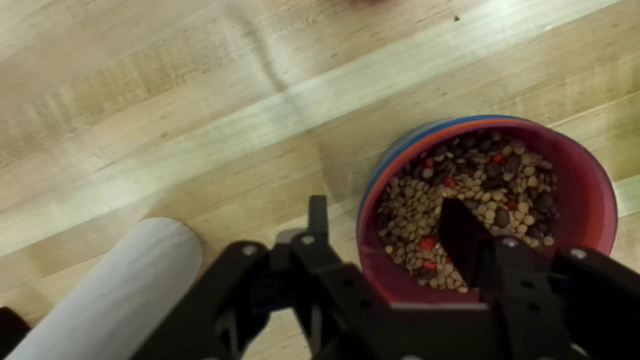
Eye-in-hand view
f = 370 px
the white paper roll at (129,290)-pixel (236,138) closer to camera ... The white paper roll at (129,290)
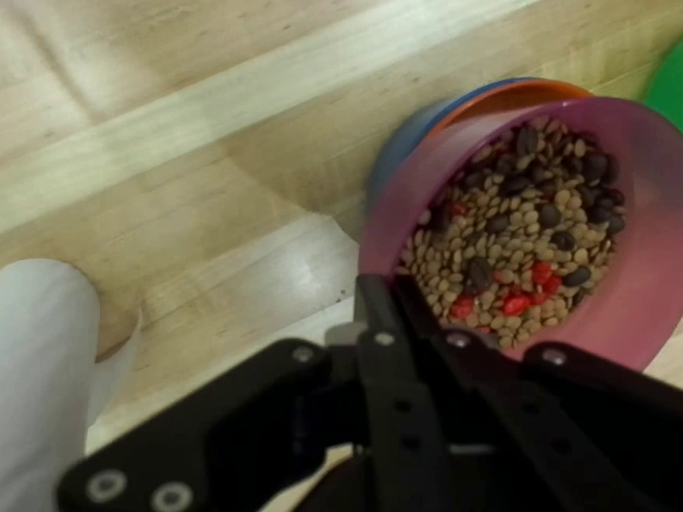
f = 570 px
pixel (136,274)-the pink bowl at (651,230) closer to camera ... The pink bowl at (651,230)
